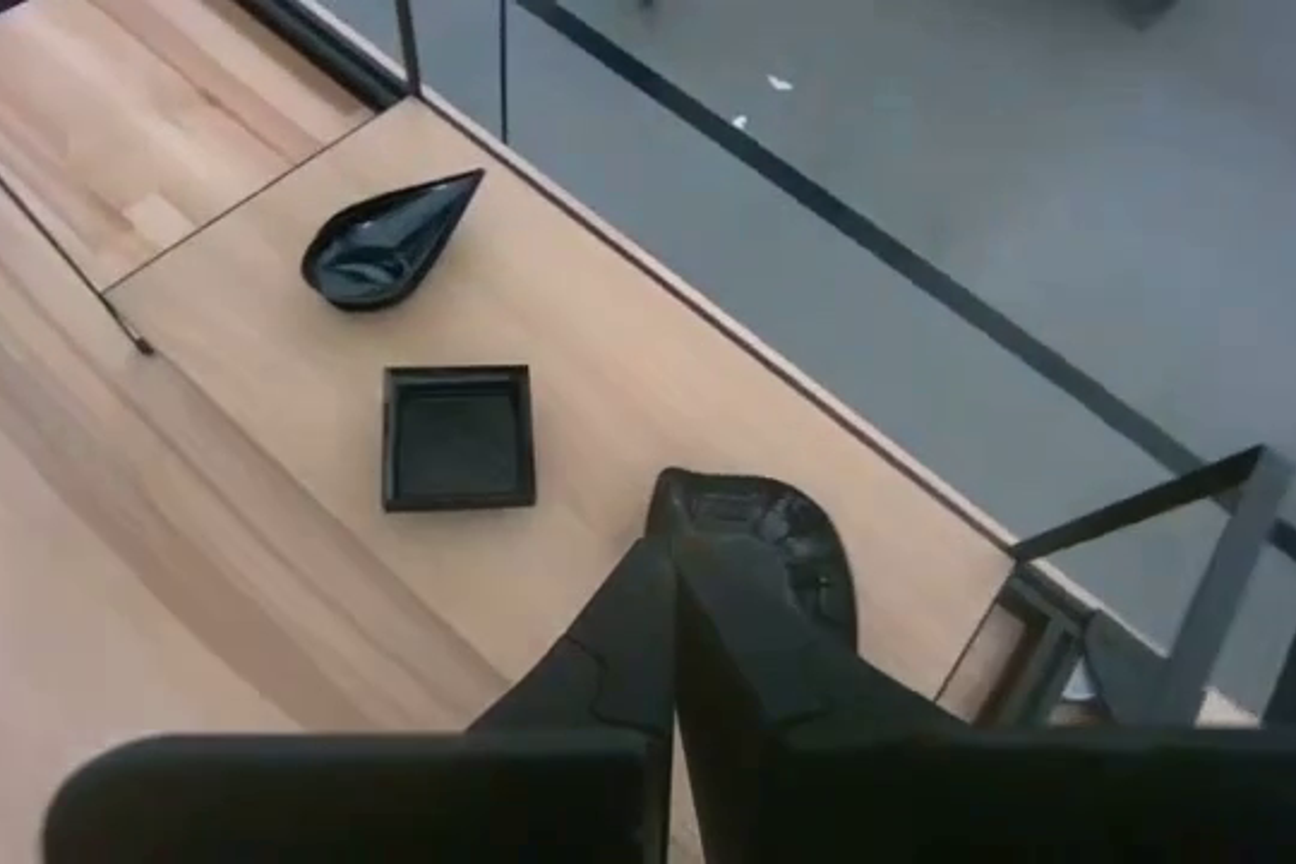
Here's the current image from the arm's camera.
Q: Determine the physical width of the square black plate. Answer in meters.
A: Close to 0.062 metres.
